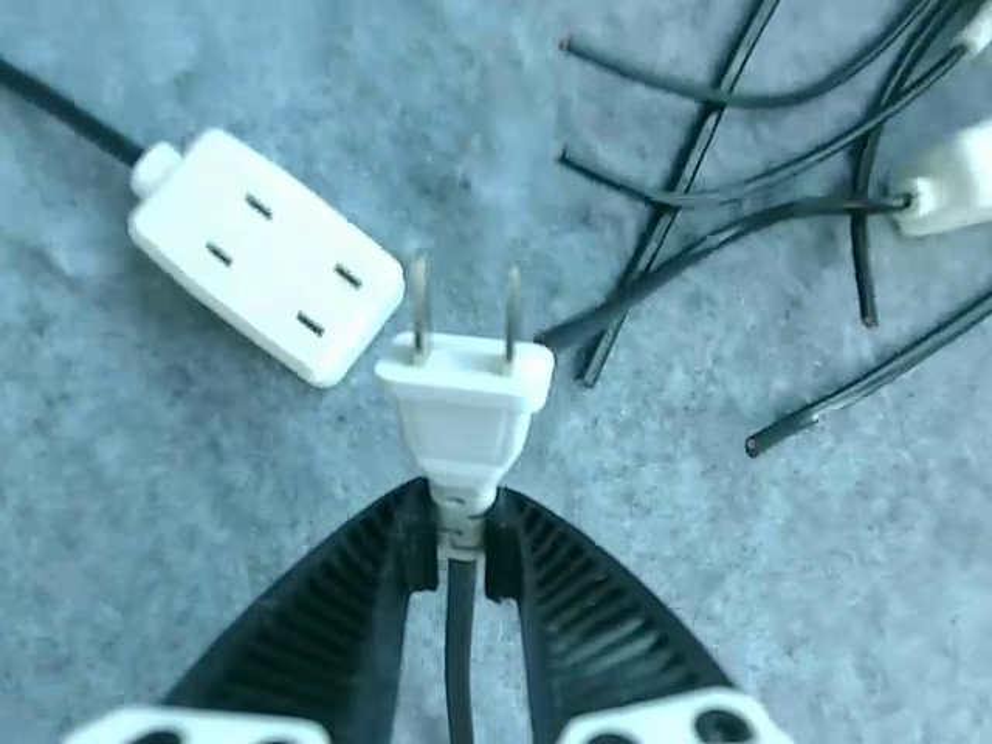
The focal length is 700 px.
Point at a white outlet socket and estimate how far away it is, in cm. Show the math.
Location: (265, 256)
Edges: (144, 159), (373, 337)
Span in pixels = sqrt((373 - 144)**2 + (337 - 159)**2) = 290 px
Actual span ~ 5.7 cm
Depth = focal length * actual span / span in pixels = 700 * 5.7 / 290 = 13.8 cm
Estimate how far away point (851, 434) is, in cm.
18.3
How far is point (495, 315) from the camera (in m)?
0.164
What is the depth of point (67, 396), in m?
0.145
